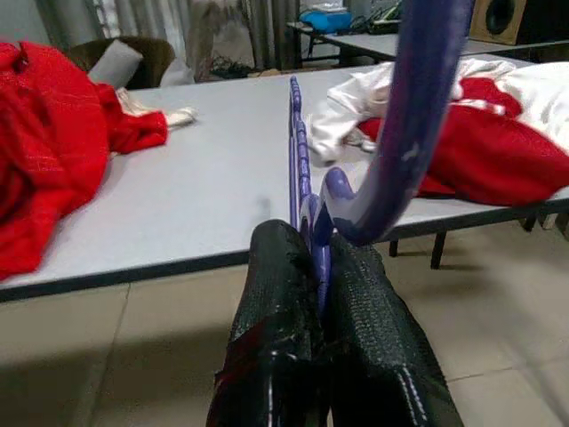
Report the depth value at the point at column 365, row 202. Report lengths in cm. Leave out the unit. 5
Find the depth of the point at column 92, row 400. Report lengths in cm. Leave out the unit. 92
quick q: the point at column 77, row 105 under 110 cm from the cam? yes
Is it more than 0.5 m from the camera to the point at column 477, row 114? no
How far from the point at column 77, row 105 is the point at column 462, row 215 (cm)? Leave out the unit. 45
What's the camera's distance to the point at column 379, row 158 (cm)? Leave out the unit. 5
